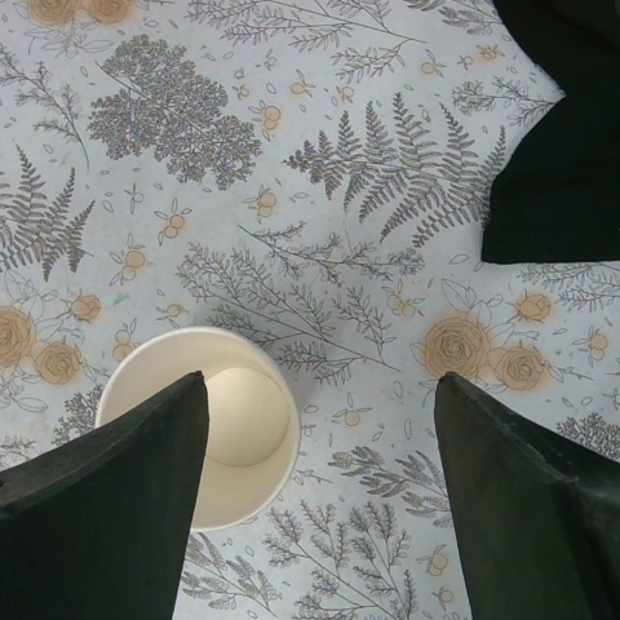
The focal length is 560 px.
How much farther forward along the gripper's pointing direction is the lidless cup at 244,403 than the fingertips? Looks like 3.9 inches.
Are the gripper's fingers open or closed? Open
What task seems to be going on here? Probably grasping or placing a cup
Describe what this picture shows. Two dark gripper fingers reach over a pale cloth printed with flowers and ferns, with a cream-coloured cup by the left finger and black fabric at the upper right.
